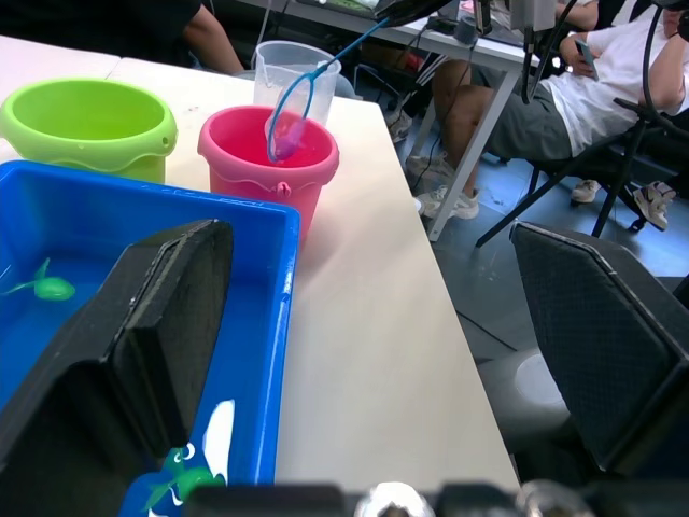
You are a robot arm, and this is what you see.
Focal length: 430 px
Give the range difference of the surface at column 326, row 389 relative to the surface at column 591, row 312.
Answer:
Just about 209 mm.
depth from camera for the surface at column 405, row 333
Answer:
Maybe 337 mm.
Need the closer of the surface at column 393, row 318 and the surface at column 591, row 401 to the camera.
Answer:
The surface at column 591, row 401, I think.
Along the viewing direction, how far away is the surface at column 275, row 65?
Answer:
450 mm or so.
